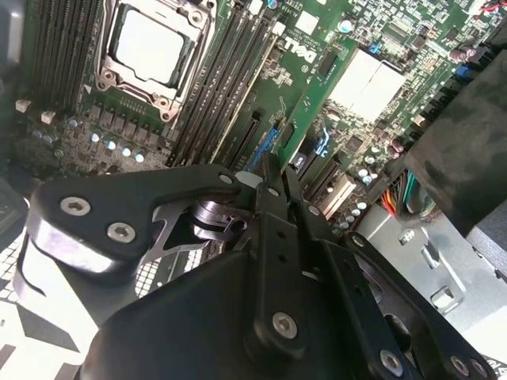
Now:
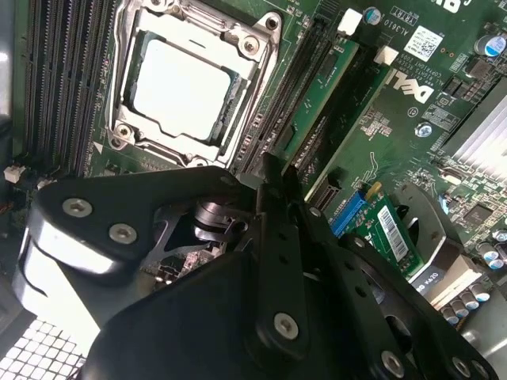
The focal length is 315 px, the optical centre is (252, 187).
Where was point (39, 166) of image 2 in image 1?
[40, 102]
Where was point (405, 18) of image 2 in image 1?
[295, 6]
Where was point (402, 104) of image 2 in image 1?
[297, 63]
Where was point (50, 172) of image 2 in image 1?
[49, 107]
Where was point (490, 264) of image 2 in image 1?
[363, 179]
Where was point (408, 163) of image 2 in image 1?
[305, 105]
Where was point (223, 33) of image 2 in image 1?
[178, 8]
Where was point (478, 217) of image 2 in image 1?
[354, 145]
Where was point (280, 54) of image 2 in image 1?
[217, 25]
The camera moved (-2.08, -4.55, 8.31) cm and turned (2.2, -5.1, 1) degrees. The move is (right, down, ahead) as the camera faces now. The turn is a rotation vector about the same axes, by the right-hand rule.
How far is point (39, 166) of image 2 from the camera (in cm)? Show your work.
In image 1: (40, 102)
Lens distortion: small
Corrected for the turn = (40, 102) rotated by (-2.2, 5.1, -1) degrees = (79, 122)
Disparity in y = 122 - 166 = -44 px
Pixels from centre = 122 - 187 = -65 px
Depth = (focal length · move down - pixels from centre · move ahead) / disparity = (315 · (-4.55) - (-65) · 8.31) / (-44) = (-1433.25 - (-540.15)) / (-44) = -893.1 / (-44) = 20.3 cm
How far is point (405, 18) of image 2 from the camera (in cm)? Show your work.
In image 1: (295, 6)
Lens distortion: small
Corrected for the turn = (295, 6) rotated by (-2.2, 5.1, -1) degrees = (320, 18)
Disparity in x = 320 - 405 = -85 px
Pixels from centre = 320 - 252 = 68 px
Depth = (focal length · move right - pixels from centre · move ahead) / disparity = (315 · (-2.08) - 68 · 8.31) / (-85) = (-655.2 - 565.08) / (-85) = -1220.28 / (-85) = 14.4 cm
